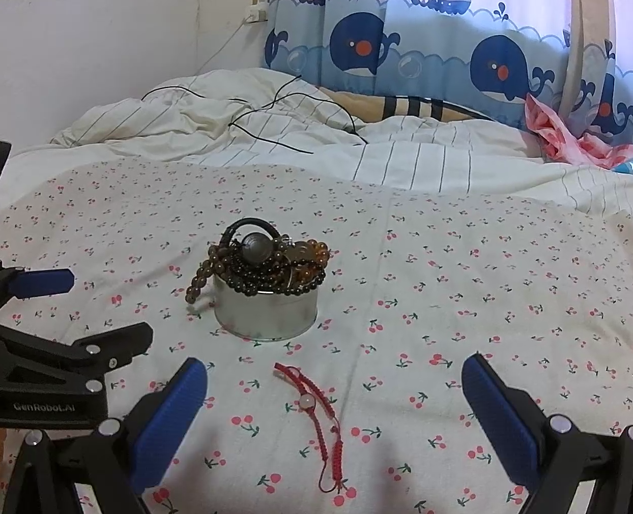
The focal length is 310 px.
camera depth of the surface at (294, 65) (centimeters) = 84.9
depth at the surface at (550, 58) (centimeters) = 55.4
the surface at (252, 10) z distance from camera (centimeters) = 78.0
